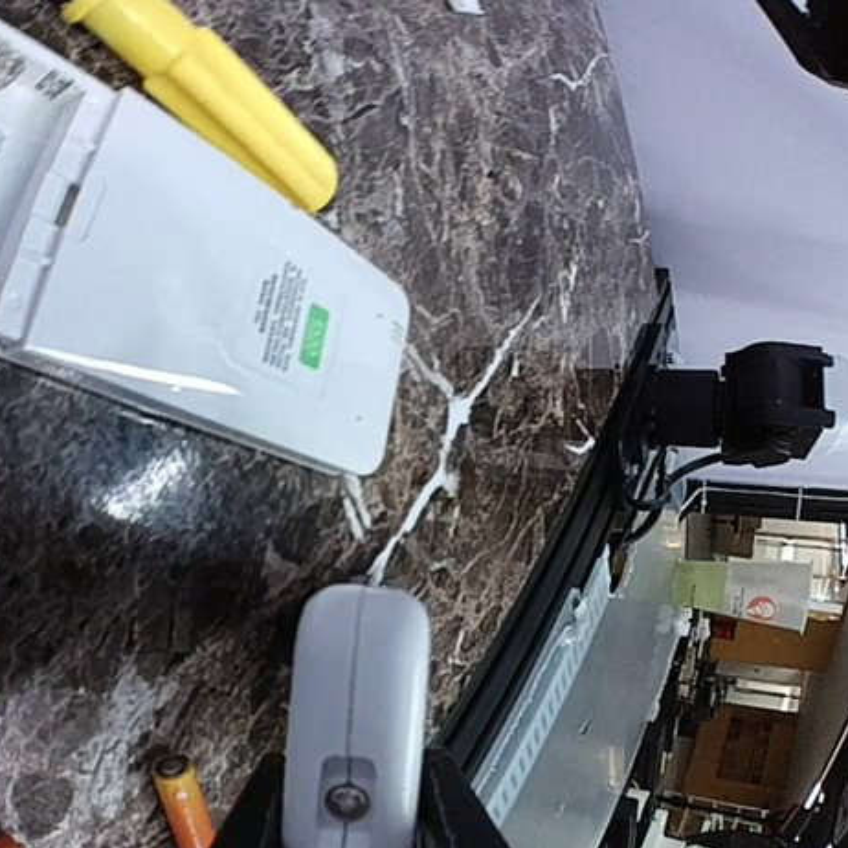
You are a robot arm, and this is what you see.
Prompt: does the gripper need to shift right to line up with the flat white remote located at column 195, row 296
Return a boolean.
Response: False

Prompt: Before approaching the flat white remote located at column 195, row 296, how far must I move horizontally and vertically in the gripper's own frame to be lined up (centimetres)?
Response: Left by 3.1 cm, then up by 6.5 cm

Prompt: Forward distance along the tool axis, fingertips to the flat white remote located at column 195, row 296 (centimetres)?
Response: ~5.6 cm

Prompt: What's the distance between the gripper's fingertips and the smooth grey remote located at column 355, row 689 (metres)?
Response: ~0.033 m

